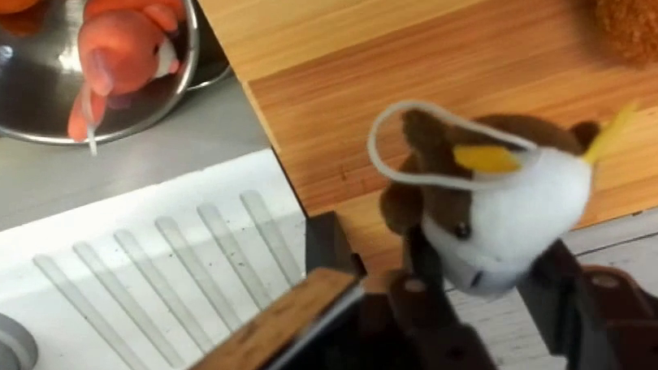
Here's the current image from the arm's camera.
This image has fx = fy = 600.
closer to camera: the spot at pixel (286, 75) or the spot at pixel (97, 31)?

spot at pixel (286, 75)

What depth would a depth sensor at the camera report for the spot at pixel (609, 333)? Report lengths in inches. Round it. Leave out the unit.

4

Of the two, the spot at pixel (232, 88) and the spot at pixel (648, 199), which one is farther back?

spot at pixel (232, 88)

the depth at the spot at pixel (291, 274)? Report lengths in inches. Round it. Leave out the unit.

10

